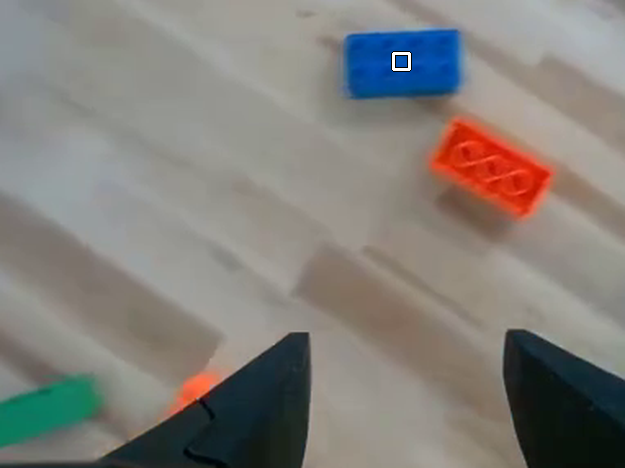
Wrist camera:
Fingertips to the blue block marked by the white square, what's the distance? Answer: About 236 millimeters.
